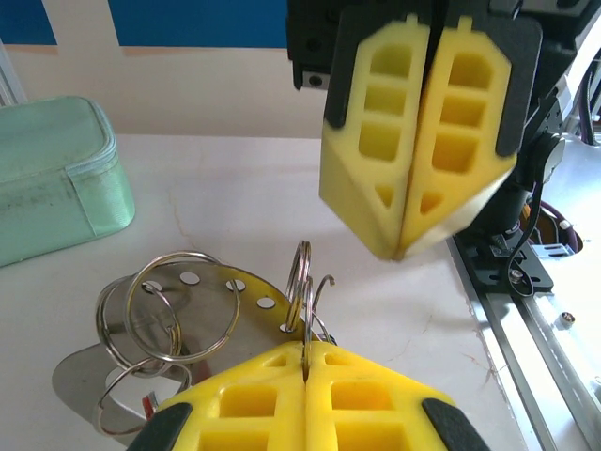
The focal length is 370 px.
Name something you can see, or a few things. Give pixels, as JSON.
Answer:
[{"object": "keyring", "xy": [301, 282]}, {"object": "holed metal plate", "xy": [246, 285]}]

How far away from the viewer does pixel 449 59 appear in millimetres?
99

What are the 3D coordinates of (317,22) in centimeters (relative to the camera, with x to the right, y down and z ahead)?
(0.6, -7.0, 12.7)

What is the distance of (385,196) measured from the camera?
96mm

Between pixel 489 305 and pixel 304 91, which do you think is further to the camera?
pixel 304 91

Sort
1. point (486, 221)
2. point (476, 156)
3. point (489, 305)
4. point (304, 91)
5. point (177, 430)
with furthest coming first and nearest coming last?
point (304, 91) → point (486, 221) → point (489, 305) → point (476, 156) → point (177, 430)

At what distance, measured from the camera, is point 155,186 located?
48.9 centimetres

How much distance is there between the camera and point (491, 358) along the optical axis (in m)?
0.280

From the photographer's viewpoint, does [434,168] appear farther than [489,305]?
No

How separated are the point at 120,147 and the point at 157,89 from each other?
0.146 meters

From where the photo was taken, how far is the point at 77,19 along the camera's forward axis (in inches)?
23.98

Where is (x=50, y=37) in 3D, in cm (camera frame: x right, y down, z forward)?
(-43.1, -32.3, 62.8)

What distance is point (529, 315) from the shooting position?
313mm

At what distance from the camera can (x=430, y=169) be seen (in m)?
0.095

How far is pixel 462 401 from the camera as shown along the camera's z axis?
25.2 centimetres

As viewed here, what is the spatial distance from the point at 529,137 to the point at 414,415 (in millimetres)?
312

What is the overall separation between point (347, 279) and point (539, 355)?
162 mm

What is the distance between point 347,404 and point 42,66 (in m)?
0.817
